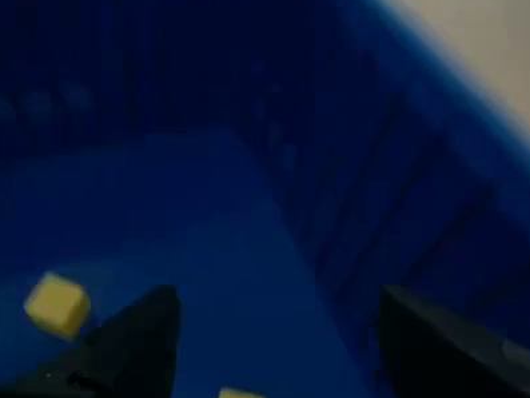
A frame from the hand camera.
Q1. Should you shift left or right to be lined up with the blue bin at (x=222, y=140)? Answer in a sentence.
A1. Relative to the gripper, the blue bin at (x=222, y=140) is on the left.

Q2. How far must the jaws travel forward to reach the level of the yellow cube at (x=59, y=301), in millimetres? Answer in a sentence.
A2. Measured along the approach axis, the fingertips are short of the yellow cube at (x=59, y=301) by 171 millimetres.

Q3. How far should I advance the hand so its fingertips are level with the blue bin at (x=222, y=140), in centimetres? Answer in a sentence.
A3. The axial distance from the jaws to the blue bin at (x=222, y=140) is 35.0 centimetres.

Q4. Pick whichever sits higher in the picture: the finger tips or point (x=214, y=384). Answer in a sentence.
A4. The finger tips are higher in the picture.

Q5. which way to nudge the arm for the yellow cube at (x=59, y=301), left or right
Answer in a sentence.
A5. To line up with the yellow cube at (x=59, y=301), the gripper must shift left.

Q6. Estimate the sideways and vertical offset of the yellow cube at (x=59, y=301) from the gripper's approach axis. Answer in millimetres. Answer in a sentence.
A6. Aligning the claw with the yellow cube at (x=59, y=301) in the tool frame takes 134 millimetres left and 101 millimetres down.

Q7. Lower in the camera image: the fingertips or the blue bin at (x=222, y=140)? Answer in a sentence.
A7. In the camera image, the fingertips appear lower than the blue bin at (x=222, y=140).

